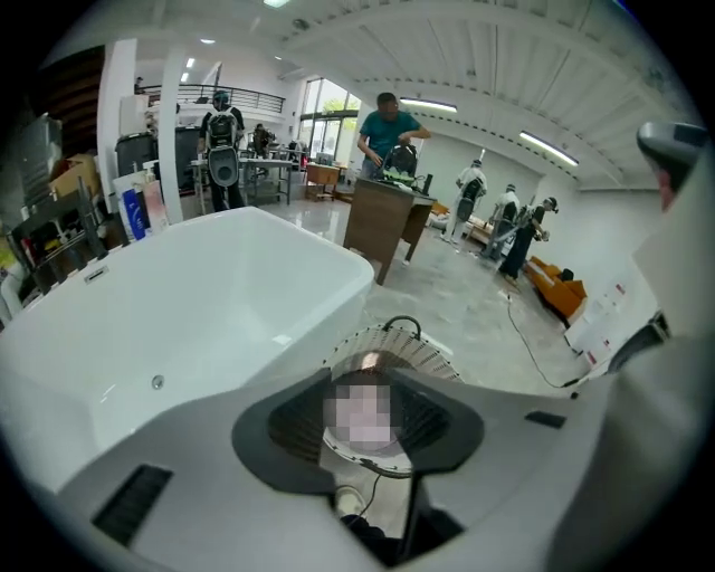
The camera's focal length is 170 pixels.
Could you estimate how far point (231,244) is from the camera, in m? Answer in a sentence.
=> The camera sees point (231,244) at a depth of 0.664 meters.
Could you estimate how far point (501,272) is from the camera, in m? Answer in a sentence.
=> The camera sees point (501,272) at a depth of 2.741 meters.
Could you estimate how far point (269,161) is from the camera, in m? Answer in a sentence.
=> The camera sees point (269,161) at a depth of 2.241 meters.
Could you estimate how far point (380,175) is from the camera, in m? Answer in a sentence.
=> The camera sees point (380,175) at a depth of 1.443 meters.
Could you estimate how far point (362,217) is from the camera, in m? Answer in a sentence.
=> The camera sees point (362,217) at a depth of 1.282 meters.
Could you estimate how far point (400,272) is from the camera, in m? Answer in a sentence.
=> The camera sees point (400,272) at a depth of 1.746 meters.
